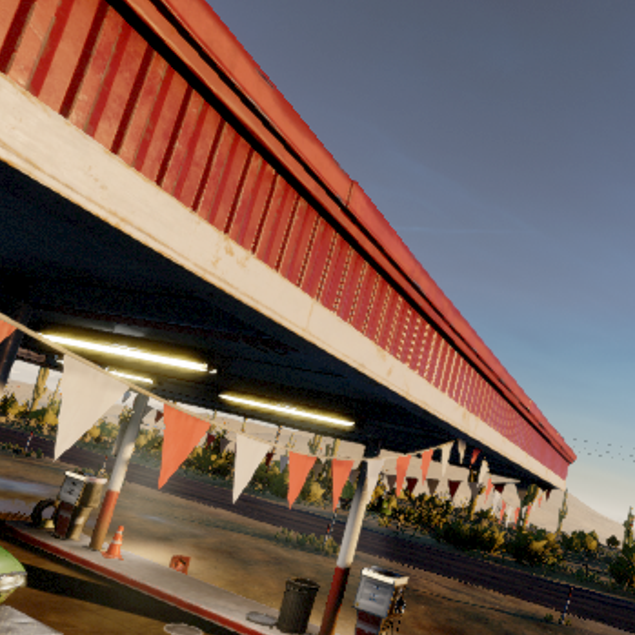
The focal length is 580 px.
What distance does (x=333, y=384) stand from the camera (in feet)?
22.0

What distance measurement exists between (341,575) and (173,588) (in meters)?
3.66

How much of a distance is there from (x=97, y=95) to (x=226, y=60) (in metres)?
0.49

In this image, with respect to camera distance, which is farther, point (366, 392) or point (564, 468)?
point (564, 468)

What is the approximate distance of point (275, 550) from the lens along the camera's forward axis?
1862 centimetres

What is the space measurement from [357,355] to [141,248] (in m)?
1.53

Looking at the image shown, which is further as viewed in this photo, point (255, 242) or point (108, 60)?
point (255, 242)

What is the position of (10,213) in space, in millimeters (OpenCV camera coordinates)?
(-1575, -514, 3433)

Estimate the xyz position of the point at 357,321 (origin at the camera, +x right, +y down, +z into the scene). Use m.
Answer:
(0.25, 0.04, 3.35)

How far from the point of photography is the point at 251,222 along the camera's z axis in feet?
8.34

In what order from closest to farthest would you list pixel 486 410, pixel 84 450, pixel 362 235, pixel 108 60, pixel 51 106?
pixel 51 106 < pixel 108 60 < pixel 362 235 < pixel 486 410 < pixel 84 450

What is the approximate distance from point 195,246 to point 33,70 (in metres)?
0.71

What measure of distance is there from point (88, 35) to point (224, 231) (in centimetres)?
76

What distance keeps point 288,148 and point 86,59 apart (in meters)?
0.85

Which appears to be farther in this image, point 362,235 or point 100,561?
point 100,561

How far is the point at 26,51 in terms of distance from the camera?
69.3 inches

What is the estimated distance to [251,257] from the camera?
253 centimetres

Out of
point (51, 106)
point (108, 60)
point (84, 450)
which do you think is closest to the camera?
point (51, 106)

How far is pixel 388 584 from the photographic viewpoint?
9770 millimetres

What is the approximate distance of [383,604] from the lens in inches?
381

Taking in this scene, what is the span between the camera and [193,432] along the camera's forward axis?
283cm

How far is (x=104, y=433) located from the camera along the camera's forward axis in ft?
221

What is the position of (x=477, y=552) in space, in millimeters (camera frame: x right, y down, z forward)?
(8386, 12269, 28276)
